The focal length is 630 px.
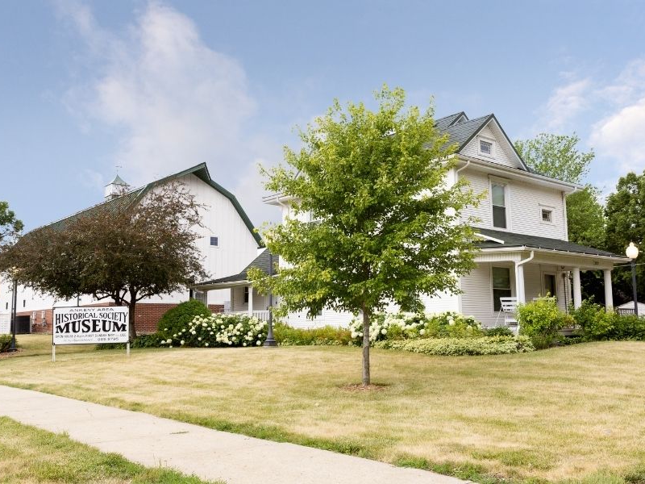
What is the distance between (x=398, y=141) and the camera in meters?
11.5

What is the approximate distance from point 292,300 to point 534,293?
579 inches

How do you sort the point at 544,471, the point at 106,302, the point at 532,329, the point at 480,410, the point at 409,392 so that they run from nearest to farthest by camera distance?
the point at 544,471 → the point at 480,410 → the point at 409,392 → the point at 532,329 → the point at 106,302

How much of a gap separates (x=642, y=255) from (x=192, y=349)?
32.4 metres

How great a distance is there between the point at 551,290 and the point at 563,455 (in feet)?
64.1

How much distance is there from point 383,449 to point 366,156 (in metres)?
6.31

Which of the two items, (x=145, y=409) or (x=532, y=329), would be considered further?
(x=532, y=329)

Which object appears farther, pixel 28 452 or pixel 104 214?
pixel 104 214

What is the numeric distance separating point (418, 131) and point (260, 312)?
1672cm

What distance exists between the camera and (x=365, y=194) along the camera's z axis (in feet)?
35.5

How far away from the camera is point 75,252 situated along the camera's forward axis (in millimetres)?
22908

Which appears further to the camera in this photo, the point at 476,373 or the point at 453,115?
the point at 453,115

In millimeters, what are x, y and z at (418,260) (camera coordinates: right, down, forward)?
(1732, 343, 11477)

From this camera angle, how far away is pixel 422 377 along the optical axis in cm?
1291

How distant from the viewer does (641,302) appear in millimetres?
46791

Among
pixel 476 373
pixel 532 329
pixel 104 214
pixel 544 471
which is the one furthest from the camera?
pixel 104 214

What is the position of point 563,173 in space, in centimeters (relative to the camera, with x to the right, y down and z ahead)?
(1788, -512, 4694)

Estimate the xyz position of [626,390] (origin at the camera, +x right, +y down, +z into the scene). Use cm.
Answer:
(516, 253, 1074)

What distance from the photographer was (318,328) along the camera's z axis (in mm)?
22408

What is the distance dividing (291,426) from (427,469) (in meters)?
2.57

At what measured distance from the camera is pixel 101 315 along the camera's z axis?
68.5ft

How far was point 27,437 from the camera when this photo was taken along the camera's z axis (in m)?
7.34

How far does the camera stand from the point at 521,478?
17.6 ft
